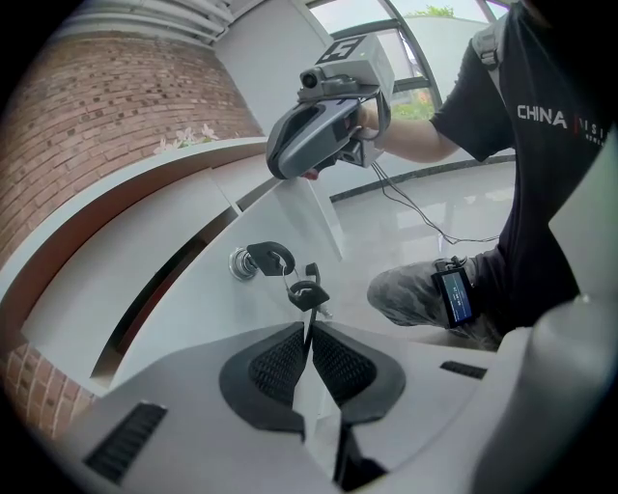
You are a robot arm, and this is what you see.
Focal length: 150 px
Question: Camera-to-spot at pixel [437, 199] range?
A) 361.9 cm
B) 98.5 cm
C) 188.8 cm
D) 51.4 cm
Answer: B

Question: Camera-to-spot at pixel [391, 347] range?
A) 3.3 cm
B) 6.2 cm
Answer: B

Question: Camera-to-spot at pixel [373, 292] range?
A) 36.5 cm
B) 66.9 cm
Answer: A

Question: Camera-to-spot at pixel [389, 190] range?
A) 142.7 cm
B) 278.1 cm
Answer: A

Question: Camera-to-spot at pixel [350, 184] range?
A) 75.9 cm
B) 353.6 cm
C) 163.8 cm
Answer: C

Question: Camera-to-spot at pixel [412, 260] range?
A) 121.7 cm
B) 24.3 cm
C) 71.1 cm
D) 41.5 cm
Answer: C

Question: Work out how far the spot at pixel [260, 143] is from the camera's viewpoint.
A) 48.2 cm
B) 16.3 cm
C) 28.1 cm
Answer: C

